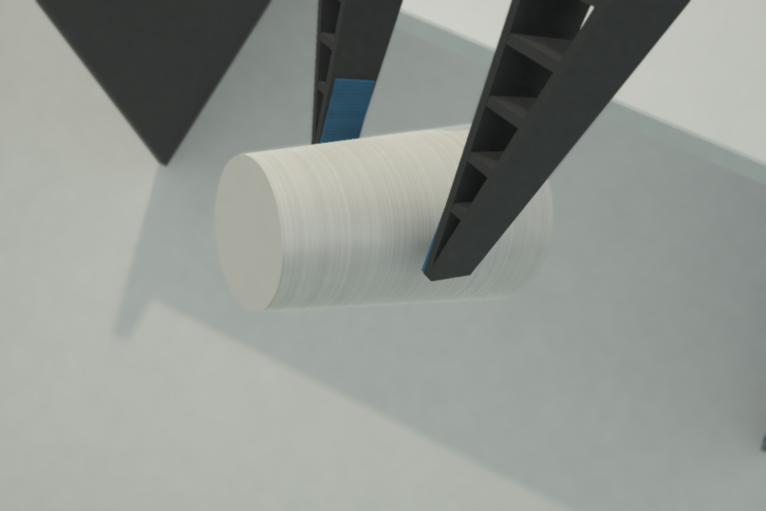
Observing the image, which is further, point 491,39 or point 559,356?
point 559,356

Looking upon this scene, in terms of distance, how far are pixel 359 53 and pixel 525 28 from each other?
0.09 metres

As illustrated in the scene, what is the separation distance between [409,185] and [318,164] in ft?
0.10

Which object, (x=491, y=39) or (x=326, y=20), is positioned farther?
(x=491, y=39)

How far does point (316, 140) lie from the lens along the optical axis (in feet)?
0.84

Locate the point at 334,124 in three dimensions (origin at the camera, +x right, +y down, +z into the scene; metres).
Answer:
(-0.018, -0.048, 0.252)

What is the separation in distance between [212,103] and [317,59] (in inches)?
53.97

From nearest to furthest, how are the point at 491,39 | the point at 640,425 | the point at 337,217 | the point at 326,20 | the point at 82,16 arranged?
1. the point at 337,217
2. the point at 326,20
3. the point at 491,39
4. the point at 82,16
5. the point at 640,425

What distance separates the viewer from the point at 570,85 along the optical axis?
0.16 metres

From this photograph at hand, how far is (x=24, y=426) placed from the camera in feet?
4.39

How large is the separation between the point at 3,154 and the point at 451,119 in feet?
3.26

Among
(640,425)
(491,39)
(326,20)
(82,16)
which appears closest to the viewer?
(326,20)

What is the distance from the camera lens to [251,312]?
140.4 cm

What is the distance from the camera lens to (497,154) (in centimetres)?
19.1

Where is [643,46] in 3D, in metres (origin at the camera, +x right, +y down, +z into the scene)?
(0.062, -0.050, 0.163)

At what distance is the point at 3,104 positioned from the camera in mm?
1540

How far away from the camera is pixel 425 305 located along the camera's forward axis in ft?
4.62

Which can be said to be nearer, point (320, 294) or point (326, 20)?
point (320, 294)

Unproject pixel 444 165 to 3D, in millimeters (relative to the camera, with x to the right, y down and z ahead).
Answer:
(21, -30, 227)

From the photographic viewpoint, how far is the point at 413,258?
219 mm

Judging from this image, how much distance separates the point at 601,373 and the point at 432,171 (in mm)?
1248

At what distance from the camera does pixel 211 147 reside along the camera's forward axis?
1510 mm

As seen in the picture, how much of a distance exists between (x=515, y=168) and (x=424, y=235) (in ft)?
0.15
